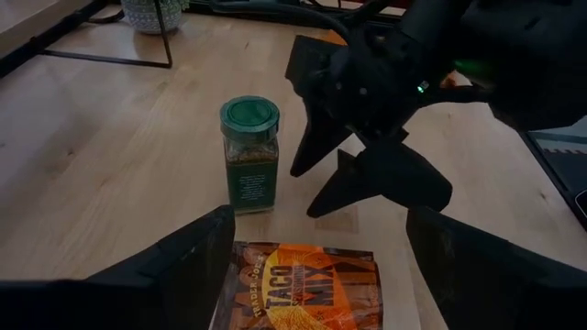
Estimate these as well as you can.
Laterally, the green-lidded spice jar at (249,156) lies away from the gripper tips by 4.5 cm to the left.
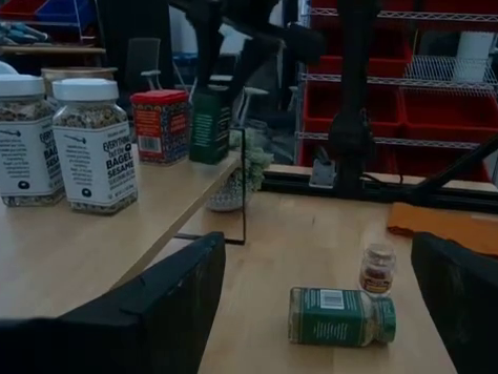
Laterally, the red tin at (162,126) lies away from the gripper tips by 15.6 cm to the left.
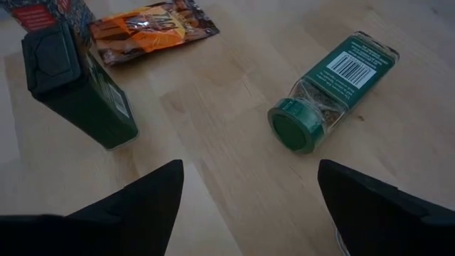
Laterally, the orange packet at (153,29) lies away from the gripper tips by 9.0 cm to the left.
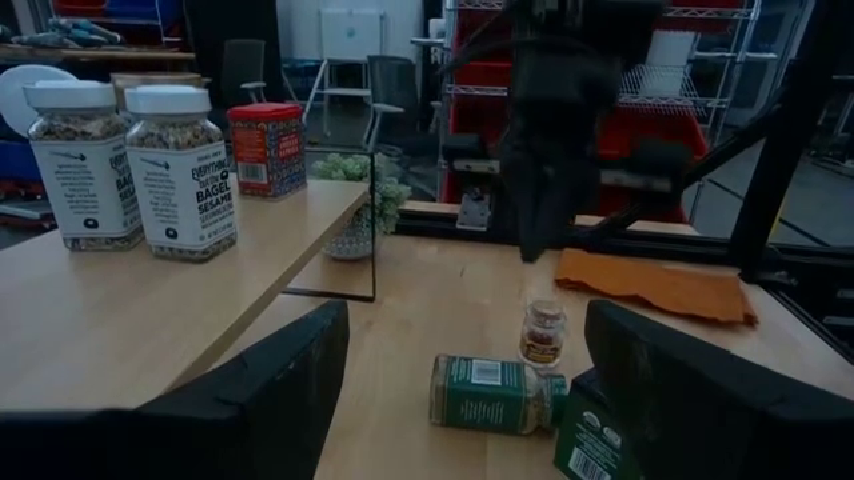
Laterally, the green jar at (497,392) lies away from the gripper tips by 4.1 cm to the right.
